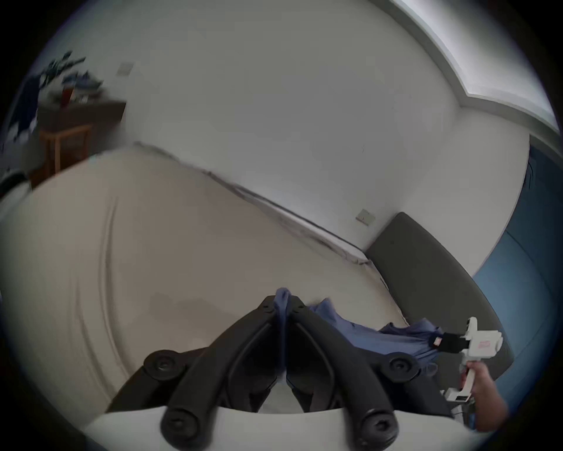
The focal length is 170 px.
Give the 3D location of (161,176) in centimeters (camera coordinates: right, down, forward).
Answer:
(-51.5, -21.2, 57.5)

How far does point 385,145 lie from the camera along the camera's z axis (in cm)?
93.1

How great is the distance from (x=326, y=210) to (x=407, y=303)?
885 millimetres

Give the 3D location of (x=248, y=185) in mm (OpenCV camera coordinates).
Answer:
(-218, -267, 1058)

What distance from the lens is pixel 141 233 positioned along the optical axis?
34.8 centimetres

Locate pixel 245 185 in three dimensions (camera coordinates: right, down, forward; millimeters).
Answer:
(-236, -261, 1039)

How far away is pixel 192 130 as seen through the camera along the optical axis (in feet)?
2.693

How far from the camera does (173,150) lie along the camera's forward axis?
83.2 centimetres

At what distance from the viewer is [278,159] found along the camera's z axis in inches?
38.47

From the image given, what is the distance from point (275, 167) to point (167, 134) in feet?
2.490

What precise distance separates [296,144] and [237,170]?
40.1cm

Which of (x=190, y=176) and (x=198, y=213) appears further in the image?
(x=190, y=176)

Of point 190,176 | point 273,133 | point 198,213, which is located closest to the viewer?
point 198,213

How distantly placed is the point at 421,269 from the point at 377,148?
87.2cm

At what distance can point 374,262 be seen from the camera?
1.217 m

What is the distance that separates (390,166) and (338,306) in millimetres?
1049

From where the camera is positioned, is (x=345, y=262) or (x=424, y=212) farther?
(x=424, y=212)

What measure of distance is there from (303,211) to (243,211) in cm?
53.9

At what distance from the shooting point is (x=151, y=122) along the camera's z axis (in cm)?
72.8

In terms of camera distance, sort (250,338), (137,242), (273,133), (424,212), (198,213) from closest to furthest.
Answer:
(250,338) < (137,242) < (198,213) < (273,133) < (424,212)

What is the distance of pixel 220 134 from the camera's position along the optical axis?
2.821 ft

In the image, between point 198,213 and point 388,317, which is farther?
point 388,317

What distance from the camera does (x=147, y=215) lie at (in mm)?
402
